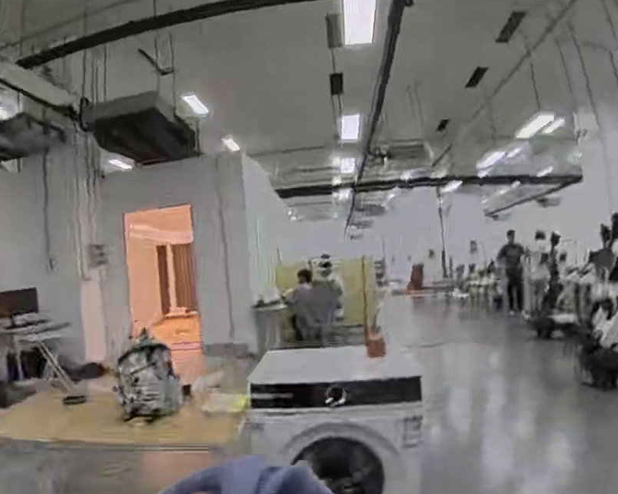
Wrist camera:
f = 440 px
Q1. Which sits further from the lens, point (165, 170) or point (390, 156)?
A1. point (390, 156)

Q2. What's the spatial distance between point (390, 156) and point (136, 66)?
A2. about 5.12 m

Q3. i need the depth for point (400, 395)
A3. about 1.37 m

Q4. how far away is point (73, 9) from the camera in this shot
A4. about 5.16 m

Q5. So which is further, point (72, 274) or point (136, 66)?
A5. point (136, 66)

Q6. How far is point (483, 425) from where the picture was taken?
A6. about 3.05 m

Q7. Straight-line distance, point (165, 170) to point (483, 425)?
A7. about 5.66 m

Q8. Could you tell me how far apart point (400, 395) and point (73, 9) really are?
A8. about 6.55 m

